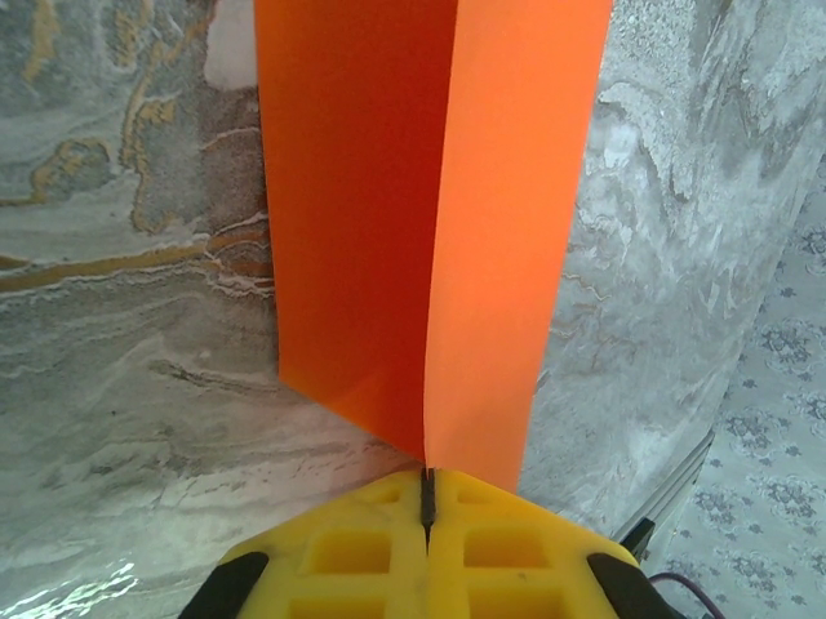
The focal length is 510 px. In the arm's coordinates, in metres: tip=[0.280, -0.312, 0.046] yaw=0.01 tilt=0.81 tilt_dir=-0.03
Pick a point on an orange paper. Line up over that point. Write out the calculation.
Orange paper: at (387, 219)
Going straight down, the gripper lands at: (317, 420)
Offset right in the image ~ -0.002 m
Offset up in the image ~ 0.052 m
Image right, in the arm's axes = (cos(yaw), sin(yaw)) = (cos(0.01), sin(0.01)) = (1.000, 0.010)
Image up, in the arm's axes = (-sin(yaw), cos(yaw)) = (-0.010, 1.000)
Move = offset right * image right + offset up * image up = -0.002 * (1.000, 0.010) + 0.052 * (-0.010, 1.000) = (-0.003, 0.052) m
New position = tip + move = (0.280, -0.312) + (-0.003, 0.052) = (0.277, -0.260) m
Length of the move = sqrt((-0.003)**2 + 0.052**2) = 0.052 m
Lined up before moving (within 0.02 m)? 0.052 >= 0.02, so no
